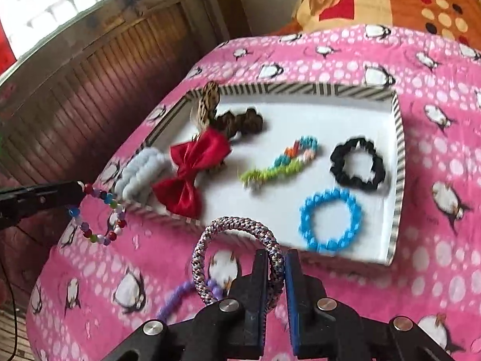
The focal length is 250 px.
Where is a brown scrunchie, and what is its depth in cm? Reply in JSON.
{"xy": [249, 123], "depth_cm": 30.7}
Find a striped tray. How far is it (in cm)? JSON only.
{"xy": [328, 112], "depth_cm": 30.7}
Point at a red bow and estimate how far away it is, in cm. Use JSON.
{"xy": [179, 195], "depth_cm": 26.3}
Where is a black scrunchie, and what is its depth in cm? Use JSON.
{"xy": [338, 159], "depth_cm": 24.3}
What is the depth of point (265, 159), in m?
0.28
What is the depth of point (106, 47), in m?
0.39
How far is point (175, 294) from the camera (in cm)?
20.5
